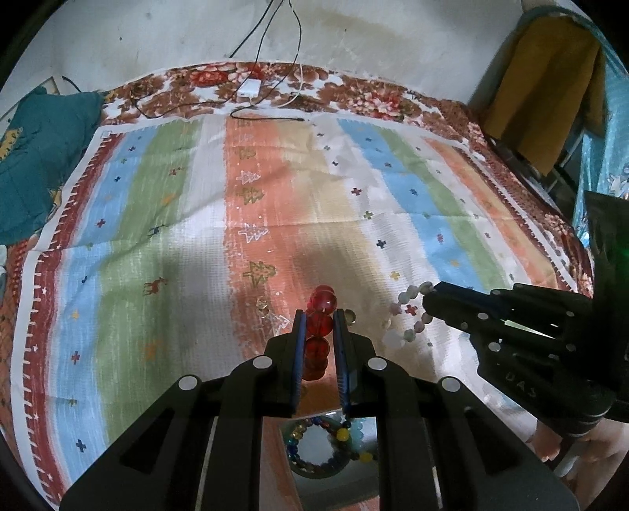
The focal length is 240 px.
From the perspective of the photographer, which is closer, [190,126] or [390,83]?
[190,126]

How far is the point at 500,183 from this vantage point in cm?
74.2

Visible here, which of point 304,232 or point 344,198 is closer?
point 304,232

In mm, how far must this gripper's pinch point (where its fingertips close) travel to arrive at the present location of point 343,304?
175

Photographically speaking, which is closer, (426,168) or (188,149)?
(188,149)

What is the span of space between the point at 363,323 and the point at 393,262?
11.8cm

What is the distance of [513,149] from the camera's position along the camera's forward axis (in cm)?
84.3

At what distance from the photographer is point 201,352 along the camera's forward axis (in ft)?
0.735

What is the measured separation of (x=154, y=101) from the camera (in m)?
0.495

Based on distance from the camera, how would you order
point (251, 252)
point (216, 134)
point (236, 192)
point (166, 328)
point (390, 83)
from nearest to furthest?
point (166, 328), point (251, 252), point (236, 192), point (216, 134), point (390, 83)

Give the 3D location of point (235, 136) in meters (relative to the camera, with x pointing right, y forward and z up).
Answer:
(-0.183, 0.461, 0.272)

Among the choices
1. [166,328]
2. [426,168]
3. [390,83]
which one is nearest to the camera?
[166,328]

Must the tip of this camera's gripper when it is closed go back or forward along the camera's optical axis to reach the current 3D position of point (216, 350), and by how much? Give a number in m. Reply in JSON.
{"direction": "forward", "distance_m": 0.100}

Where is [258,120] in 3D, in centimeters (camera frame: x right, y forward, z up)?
(-15.0, 51.8, 34.6)

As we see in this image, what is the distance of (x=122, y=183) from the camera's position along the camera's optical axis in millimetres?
329

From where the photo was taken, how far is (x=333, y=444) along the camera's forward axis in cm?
19.7

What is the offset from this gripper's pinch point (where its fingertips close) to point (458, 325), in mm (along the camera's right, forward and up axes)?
(88, 0, -7)

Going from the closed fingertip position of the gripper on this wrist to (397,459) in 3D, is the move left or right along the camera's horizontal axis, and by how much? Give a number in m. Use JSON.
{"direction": "right", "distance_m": 0.018}

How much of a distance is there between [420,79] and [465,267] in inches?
40.20

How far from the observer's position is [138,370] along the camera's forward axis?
188 millimetres

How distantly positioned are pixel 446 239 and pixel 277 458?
0.444m

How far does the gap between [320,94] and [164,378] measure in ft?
2.841

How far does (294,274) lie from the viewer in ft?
1.018

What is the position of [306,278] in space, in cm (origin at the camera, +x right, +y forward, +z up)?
(-1.5, 31.2, -2.4)

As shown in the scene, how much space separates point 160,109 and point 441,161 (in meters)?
0.875

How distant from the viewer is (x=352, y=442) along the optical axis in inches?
7.91

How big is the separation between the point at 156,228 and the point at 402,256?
1.215 ft
